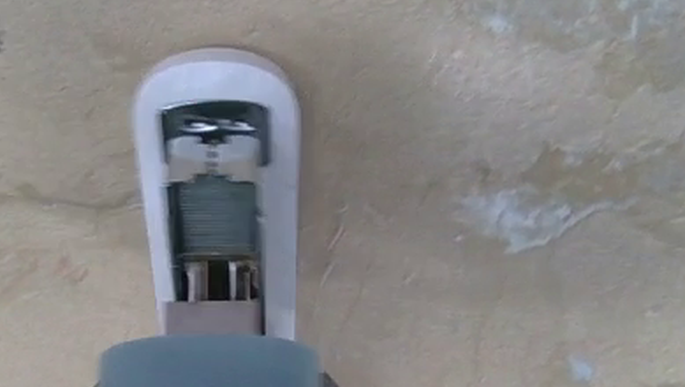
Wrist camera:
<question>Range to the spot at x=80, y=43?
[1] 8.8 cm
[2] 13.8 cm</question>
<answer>2</answer>
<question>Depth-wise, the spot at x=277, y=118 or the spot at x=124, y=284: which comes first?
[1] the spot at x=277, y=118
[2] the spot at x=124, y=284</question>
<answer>1</answer>
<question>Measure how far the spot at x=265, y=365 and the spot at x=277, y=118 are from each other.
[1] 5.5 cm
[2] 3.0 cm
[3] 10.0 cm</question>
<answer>1</answer>
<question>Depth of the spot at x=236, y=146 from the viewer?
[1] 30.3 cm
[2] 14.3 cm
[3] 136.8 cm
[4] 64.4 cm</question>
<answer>2</answer>
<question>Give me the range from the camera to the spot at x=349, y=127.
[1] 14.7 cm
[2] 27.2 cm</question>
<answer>1</answer>
